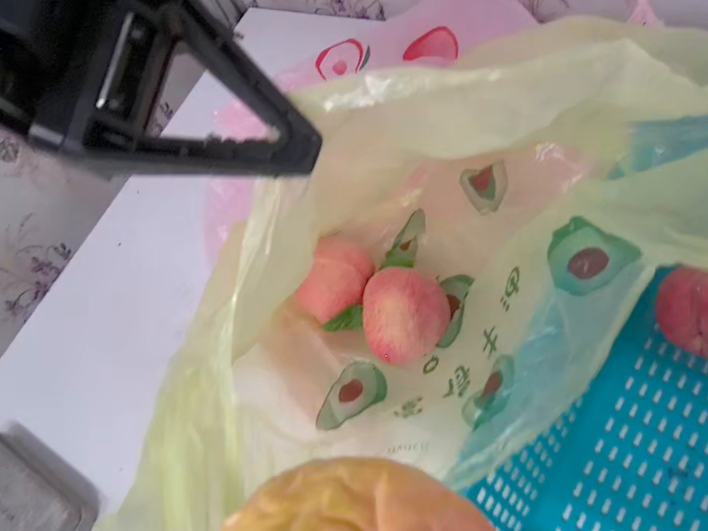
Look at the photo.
Question: Say which is nearer to the lens: the point at (139, 161) or the grey block located at (17, 508).
Answer: the point at (139, 161)

Question: Depth reading at the point at (324, 33) in cm?
Answer: 64.5 centimeters

Question: If I'm looking through this camera, how far away is the point at (82, 153) in cm?
Answer: 16.5 centimeters

Question: I want to know how far the grey block located at (17, 508) is from the point at (380, 275). (Unit: cm)
Answer: 35.8 centimeters

Question: Let me know how far beyond the point at (1, 5) the point at (380, 275) sits along the viewing direction. (Unit: cm)
Answer: 24.3 centimeters

Question: How far does the point at (604, 395) lie from the point of view of this shot in cm?
Answer: 34.2 centimeters

Question: From this vantage point, how far off is the point at (338, 254) in cm?
Answer: 40.9 centimeters

